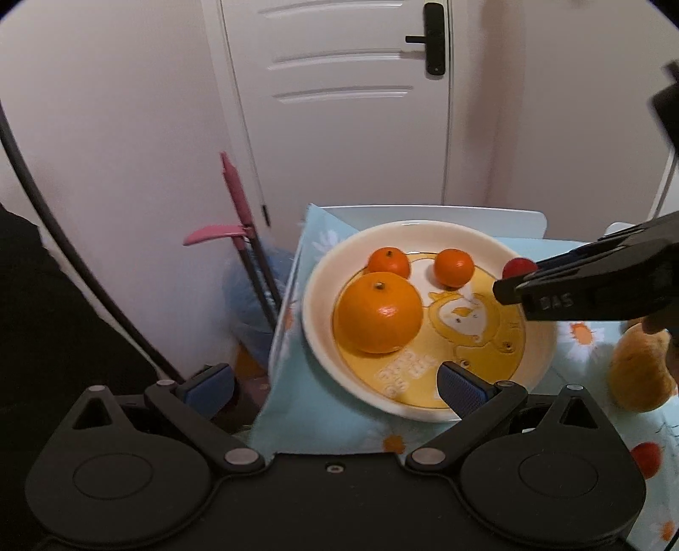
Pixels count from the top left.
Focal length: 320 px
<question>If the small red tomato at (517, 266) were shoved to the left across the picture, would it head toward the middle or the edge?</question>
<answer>the middle</answer>
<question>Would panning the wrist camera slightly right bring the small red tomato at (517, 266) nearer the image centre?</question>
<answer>yes</answer>
